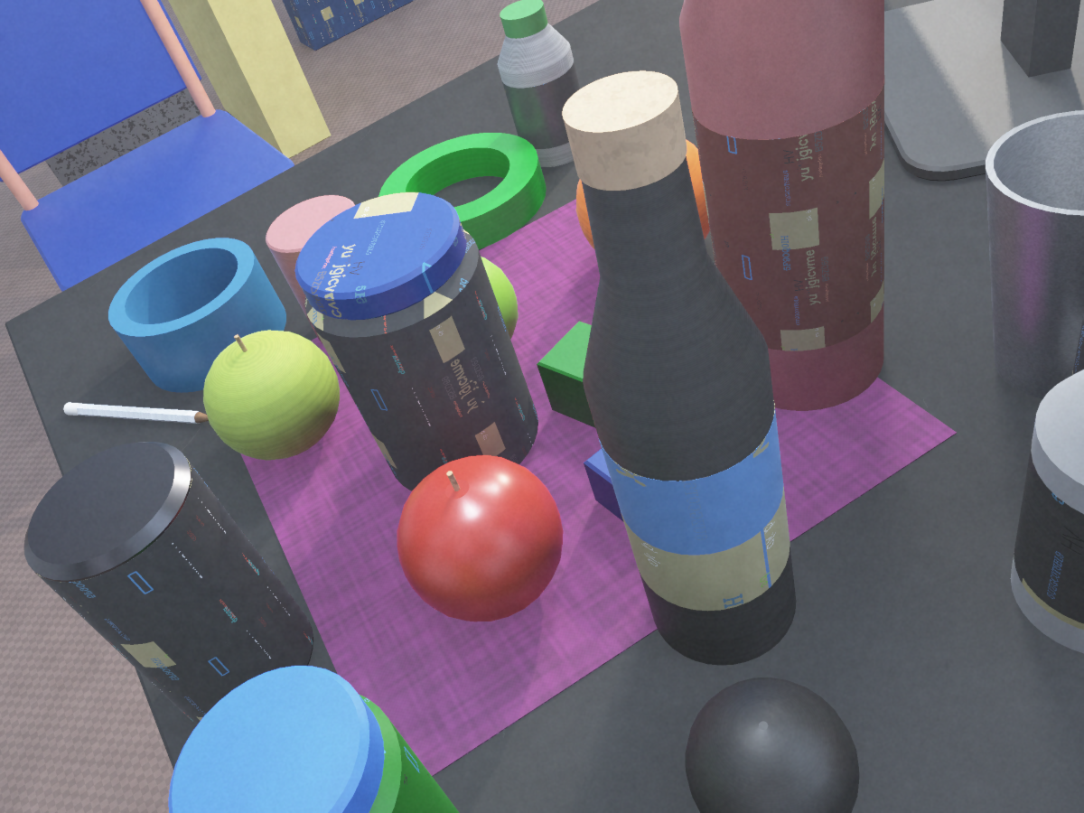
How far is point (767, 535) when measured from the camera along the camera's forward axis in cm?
33.3

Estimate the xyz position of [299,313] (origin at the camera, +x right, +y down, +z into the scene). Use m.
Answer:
(-0.162, -0.062, 0.633)

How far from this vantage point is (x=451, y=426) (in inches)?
17.26

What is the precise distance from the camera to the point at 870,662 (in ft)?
1.198

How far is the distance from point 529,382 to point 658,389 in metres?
0.250

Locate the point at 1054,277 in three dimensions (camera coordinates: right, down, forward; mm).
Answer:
(205, -51, 378)

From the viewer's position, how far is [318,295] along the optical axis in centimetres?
39.6

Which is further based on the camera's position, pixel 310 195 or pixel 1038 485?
pixel 310 195

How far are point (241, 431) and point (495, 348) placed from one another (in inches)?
5.93

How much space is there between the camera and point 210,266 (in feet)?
2.094

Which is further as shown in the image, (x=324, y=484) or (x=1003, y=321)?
(x=324, y=484)

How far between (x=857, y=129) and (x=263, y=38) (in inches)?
98.06

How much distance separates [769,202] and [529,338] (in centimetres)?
20.2

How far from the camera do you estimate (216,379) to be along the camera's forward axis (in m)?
0.495

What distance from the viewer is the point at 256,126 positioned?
2813 millimetres

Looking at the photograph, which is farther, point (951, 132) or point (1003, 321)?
point (951, 132)

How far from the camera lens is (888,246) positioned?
534mm
